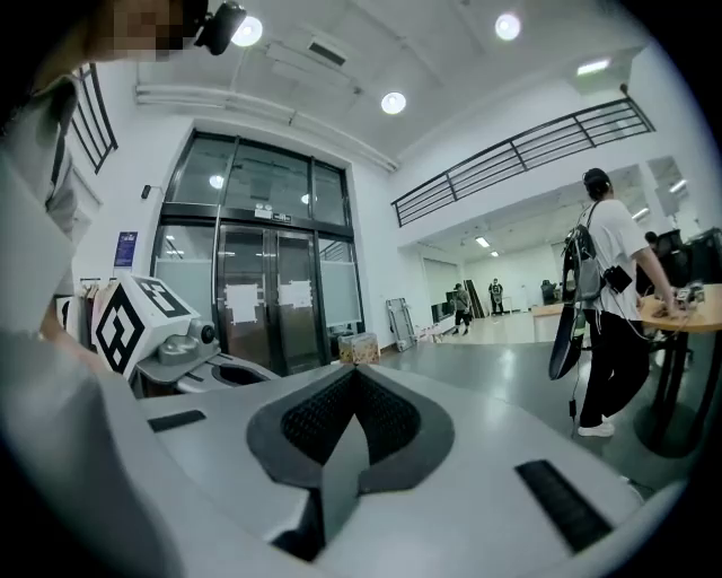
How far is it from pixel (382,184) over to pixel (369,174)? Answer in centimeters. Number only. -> 51.1
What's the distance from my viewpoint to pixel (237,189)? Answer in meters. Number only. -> 2.452
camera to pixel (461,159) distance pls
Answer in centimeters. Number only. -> 292.3
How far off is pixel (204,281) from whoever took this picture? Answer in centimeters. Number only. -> 198.2
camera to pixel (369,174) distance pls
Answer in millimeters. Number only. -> 4185
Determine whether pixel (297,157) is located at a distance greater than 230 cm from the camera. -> yep
